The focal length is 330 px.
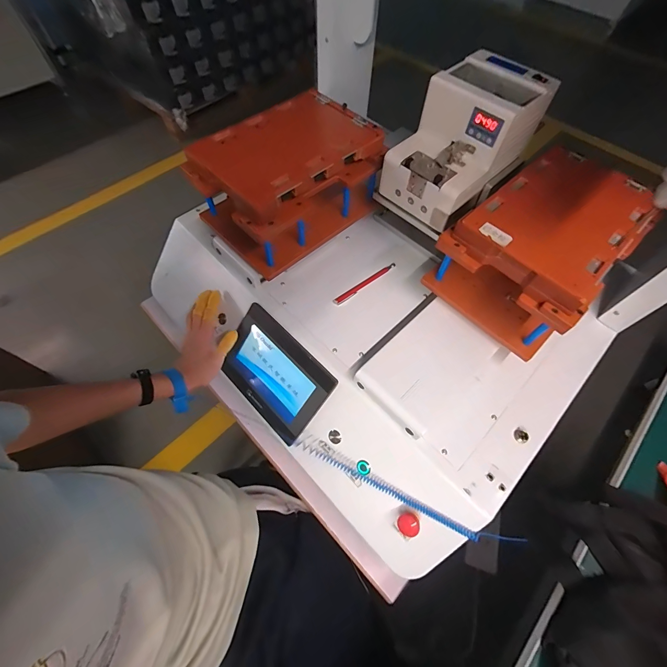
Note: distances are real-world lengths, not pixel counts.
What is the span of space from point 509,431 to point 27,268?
80.51 inches

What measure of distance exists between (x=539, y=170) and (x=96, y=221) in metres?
1.88

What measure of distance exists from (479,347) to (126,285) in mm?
2008

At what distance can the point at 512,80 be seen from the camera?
1.483 ft

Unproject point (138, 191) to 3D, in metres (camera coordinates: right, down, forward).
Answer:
(-0.992, -0.721, 1.668)

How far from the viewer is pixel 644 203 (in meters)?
0.42

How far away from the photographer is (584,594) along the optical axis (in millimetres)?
342

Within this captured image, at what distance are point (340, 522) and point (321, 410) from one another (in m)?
0.22

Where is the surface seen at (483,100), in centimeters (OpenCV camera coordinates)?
(19.2, -30.0, 42.1)

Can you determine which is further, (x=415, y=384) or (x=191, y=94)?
(x=191, y=94)

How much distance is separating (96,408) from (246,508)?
0.26 meters

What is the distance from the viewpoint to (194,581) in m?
0.41

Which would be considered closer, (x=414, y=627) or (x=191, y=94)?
(x=414, y=627)

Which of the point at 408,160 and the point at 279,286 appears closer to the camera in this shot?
the point at 408,160

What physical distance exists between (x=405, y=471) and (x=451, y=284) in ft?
0.96

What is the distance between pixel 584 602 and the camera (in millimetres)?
336

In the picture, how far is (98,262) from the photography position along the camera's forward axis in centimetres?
171.7

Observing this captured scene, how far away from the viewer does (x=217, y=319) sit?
594 millimetres

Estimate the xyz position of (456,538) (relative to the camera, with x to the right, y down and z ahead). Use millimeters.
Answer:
(157, 261, 418)

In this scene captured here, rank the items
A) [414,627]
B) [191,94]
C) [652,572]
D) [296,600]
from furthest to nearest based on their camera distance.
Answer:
[191,94] → [414,627] → [296,600] → [652,572]

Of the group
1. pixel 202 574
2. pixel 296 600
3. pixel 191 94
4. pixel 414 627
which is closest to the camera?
pixel 202 574

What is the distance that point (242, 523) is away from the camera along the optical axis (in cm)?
48.0

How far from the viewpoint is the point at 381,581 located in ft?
1.75
